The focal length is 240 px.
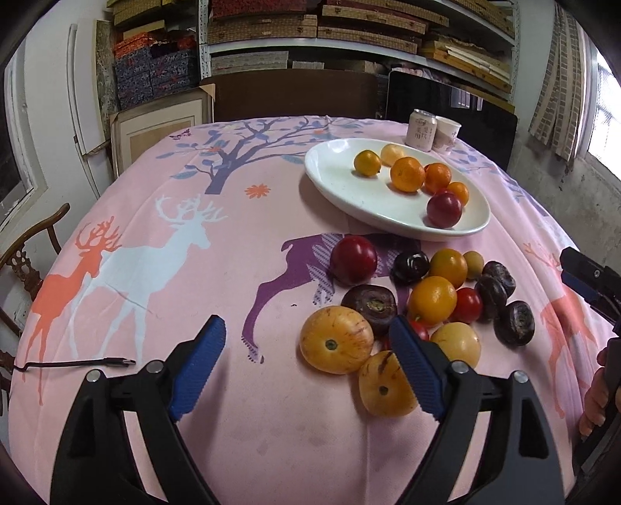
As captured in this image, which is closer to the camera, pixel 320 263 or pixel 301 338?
pixel 301 338

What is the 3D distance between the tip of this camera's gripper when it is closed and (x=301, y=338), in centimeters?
1.6

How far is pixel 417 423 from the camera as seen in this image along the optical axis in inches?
4.38

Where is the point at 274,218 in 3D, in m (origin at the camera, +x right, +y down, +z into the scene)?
(-0.034, -0.040, 0.251)

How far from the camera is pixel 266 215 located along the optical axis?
256 mm

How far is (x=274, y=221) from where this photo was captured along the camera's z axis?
0.25 m

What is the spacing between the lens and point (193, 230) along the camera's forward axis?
0.763ft

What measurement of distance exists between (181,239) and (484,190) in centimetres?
48.2

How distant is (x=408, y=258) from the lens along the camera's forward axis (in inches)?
7.29

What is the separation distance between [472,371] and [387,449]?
84mm

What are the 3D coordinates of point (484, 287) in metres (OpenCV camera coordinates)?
(0.146, 0.026, 0.156)

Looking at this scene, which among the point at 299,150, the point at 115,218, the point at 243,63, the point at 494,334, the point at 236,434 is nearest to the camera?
the point at 236,434

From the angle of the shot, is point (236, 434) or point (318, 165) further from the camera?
point (318, 165)

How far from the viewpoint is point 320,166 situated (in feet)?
0.98

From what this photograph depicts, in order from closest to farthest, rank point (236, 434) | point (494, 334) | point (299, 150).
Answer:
point (236, 434) → point (494, 334) → point (299, 150)

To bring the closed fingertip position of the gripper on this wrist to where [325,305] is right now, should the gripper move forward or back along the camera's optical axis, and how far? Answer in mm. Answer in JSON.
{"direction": "forward", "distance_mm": 48}

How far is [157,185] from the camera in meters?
0.30

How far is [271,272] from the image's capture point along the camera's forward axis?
0.20m

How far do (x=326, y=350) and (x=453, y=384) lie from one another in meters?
0.08

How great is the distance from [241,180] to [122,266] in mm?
192

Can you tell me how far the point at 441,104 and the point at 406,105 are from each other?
21.7 cm

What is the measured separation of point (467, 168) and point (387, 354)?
0.49 meters

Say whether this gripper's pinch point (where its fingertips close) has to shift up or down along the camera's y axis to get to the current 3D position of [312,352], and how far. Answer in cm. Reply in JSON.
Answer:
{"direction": "down", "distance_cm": 2.1}

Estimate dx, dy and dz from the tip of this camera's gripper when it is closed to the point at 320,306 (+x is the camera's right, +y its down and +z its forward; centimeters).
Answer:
(1.0, 0.3, 4.7)

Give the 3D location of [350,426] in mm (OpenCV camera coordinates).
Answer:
(26, 101, 114)

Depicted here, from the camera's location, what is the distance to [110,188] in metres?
0.30
